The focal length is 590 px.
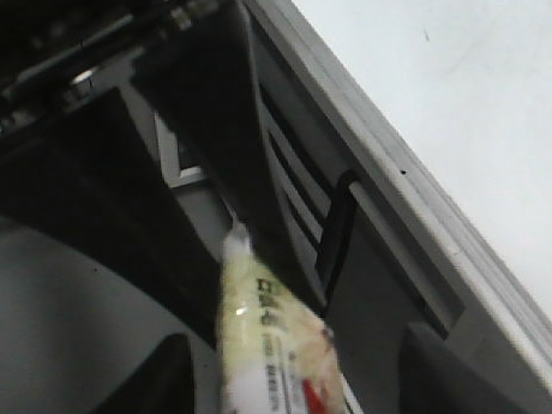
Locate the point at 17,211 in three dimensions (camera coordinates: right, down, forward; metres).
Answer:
(-0.053, 0.001, 0.123)

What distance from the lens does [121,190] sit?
0.123m

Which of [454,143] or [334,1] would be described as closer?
[454,143]

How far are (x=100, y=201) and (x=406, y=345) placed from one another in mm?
67

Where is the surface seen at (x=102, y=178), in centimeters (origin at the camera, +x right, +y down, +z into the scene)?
(-3.5, -0.6, 12.1)

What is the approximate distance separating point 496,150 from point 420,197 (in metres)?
0.043

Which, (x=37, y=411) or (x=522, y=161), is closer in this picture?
(x=522, y=161)

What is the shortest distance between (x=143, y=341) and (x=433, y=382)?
3.937 feet

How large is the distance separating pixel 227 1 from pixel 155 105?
0.024 metres

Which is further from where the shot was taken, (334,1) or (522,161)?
(334,1)

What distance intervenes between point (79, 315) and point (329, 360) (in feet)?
4.043

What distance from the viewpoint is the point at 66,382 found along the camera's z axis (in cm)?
116.6

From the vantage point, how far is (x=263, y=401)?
105mm

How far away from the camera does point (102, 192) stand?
12.1 centimetres

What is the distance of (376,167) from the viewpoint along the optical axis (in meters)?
0.322

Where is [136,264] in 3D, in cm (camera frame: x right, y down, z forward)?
(-3.1, 1.3, 13.0)

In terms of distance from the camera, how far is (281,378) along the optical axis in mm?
110

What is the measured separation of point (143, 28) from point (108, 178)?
31 mm

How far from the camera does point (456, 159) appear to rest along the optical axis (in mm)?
294

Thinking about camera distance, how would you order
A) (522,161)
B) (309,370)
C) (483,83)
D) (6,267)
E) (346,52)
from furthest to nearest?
(6,267) > (346,52) > (483,83) > (522,161) > (309,370)

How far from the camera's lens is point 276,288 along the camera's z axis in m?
0.128

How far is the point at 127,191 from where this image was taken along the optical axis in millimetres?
124

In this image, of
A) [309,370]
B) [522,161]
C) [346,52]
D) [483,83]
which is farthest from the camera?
[346,52]
